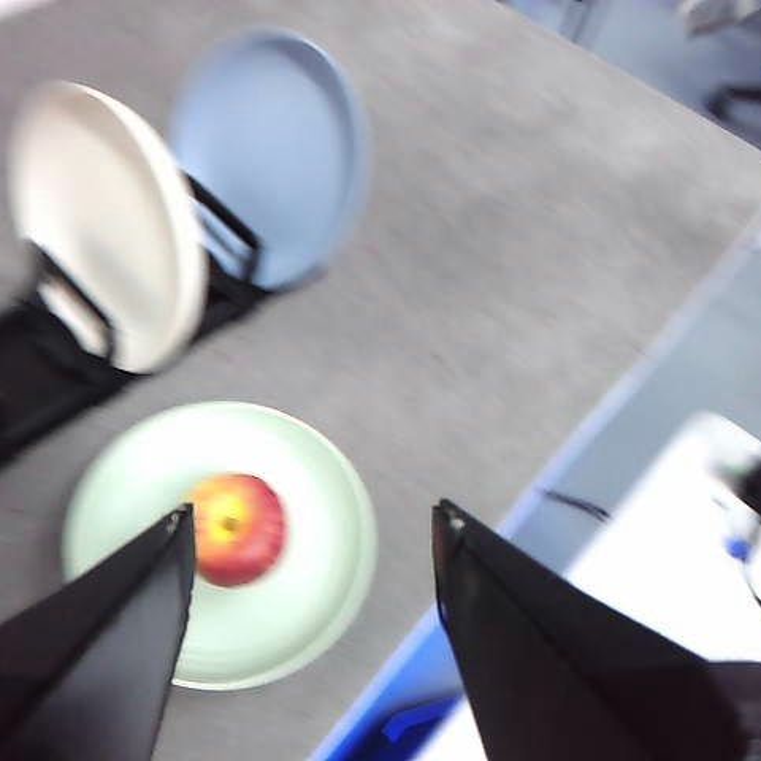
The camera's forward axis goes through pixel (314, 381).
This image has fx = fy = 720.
How is the apple positioned relative to the camera? Give its x, y, z in mm, where the axes are x right, y down, z forward.
(-49, 81, 450)
